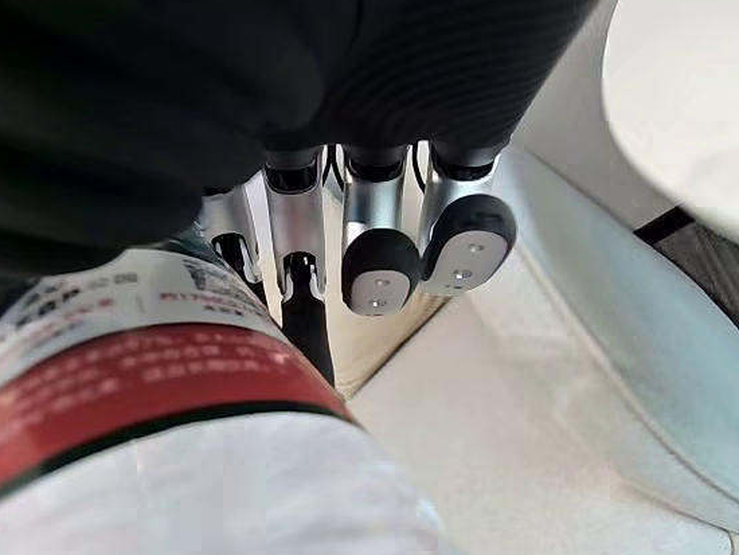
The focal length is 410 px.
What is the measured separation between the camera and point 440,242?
0.124 metres

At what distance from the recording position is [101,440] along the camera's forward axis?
5.1 centimetres

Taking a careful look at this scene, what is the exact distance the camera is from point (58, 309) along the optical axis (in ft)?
0.210

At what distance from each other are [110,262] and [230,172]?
3.0 centimetres

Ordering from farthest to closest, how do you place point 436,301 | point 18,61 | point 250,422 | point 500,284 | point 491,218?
1. point 436,301
2. point 500,284
3. point 491,218
4. point 250,422
5. point 18,61

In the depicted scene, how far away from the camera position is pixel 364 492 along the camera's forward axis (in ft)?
0.207

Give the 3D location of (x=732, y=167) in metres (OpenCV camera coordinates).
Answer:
(0.174, -0.053, 0.208)

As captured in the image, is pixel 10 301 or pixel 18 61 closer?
pixel 18 61

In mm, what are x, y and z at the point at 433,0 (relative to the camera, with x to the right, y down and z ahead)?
(7, -32, 48)

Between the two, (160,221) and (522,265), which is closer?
(160,221)

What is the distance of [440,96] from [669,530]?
14.94 inches

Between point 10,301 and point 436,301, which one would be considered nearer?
point 10,301

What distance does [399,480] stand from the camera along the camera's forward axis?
0.237 feet

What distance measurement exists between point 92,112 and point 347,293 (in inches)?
3.78

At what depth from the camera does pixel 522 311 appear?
0.311 metres

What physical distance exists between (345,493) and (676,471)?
1.076ft

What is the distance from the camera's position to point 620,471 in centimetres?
28.1

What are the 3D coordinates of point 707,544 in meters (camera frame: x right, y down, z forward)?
(0.249, 0.197, 0.307)

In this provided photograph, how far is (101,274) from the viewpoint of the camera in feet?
0.228

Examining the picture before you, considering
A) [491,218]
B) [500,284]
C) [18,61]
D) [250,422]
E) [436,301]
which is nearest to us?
[18,61]

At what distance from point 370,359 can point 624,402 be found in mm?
472

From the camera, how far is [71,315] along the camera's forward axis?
2.51 inches
